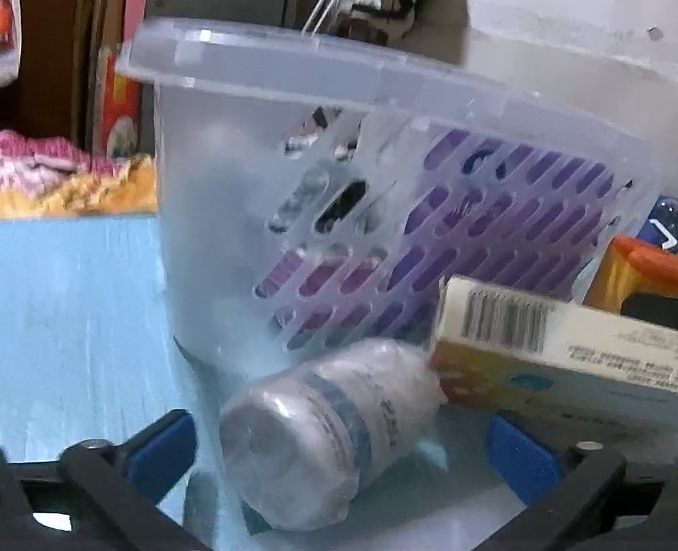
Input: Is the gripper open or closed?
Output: The gripper is open.
Input: Which lies at the greater depth: point (332, 311) or point (601, 113)? Reply in plain English.
Output: Farther: point (601, 113)
Input: please estimate depth for point (113, 228)
[m] Reply in plain English.
Output: 0.293 metres or so.
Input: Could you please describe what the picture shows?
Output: A gripper is positioned around a plastic-wrapped cylindrical item on a light blue surface, with a translucent slotted basket behind it and a box bearing a barcode to the right.
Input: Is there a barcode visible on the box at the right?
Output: Yes, there is.
Input: How far from the camera would you say point (358, 27) is (m)? Reply in plain English.
Output: It's about 1.604 metres away.
Input: Identify the one closer to the camera: the plastic-wrapped white bottle @ (326, 431) or the light blue table @ (3, 336). Reply in plain English.
Output: I'd say the plastic-wrapped white bottle.
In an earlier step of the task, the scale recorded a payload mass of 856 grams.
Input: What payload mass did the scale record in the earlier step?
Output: 856 grams
